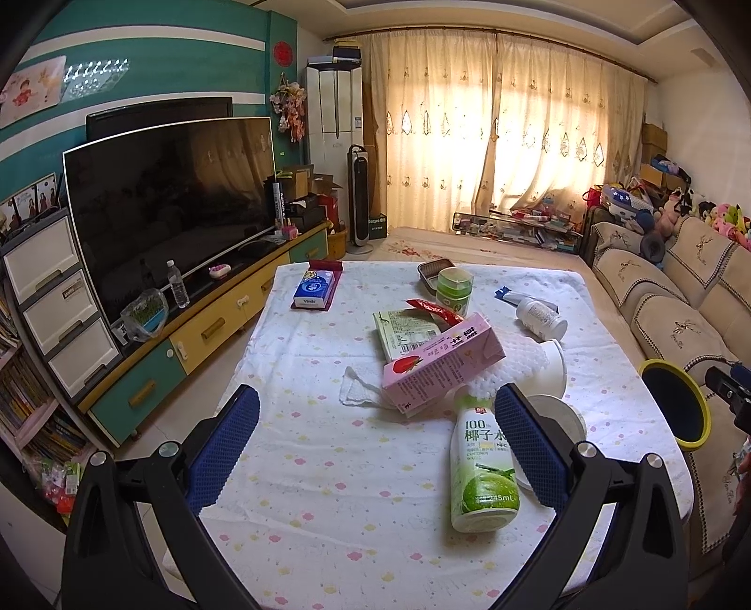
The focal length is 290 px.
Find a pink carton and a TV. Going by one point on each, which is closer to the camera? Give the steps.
Pink carton: at (441, 362), depth ≈ 26.7 cm
TV: at (164, 207), depth ≈ 112.9 cm
Compare the depths: 26.7 < 112.9
Closer to the camera: pink carton
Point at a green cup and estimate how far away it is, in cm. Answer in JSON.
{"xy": [453, 291], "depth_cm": 42.5}
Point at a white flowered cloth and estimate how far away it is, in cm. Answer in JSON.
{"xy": [329, 469], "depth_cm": 24.4}
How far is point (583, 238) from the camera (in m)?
2.088
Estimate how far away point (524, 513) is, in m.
0.188
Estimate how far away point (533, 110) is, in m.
1.932
